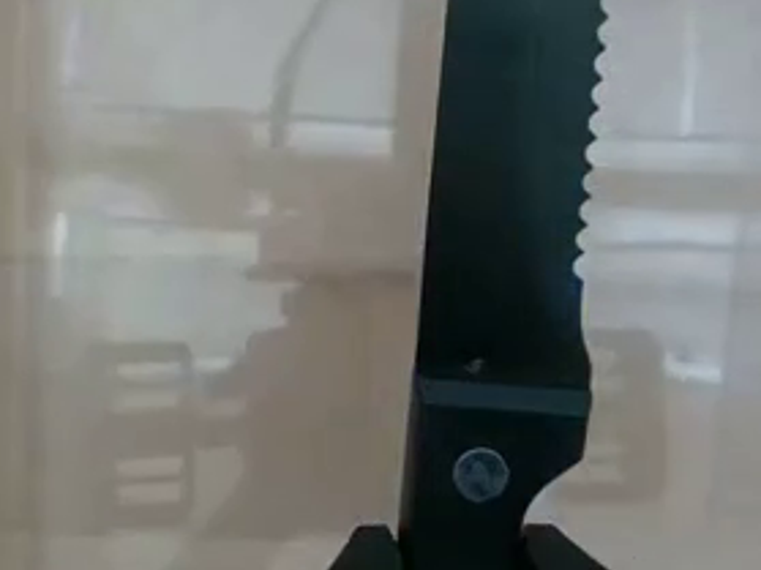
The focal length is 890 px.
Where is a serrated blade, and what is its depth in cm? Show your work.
Pixel: (500, 295)
Opposite edges: (434, 138), (587, 146)
Span in pixels = sqrt((587 - 434)^2 + (146 - 138)^2) = 153 px
Actual span ≈ 1.6 cm
Distance from the camera = focal length * actual span / span in pixels = 890 * 1.6 / 153 = 9.3 cm
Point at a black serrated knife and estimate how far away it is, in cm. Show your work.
Pixel: (500, 364)
Opposite edges: (415, 387), (589, 402)
Span in pixels = sqrt((589 - 415)^2 + (402 - 387)^2) = 175 px
Actual span ≈ 1.8 cm
Distance from the camera = focal length * actual span / span in pixels = 890 * 1.8 / 175 = 9.2 cm
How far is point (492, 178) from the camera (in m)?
0.094
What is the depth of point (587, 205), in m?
0.144
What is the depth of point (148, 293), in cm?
14.4
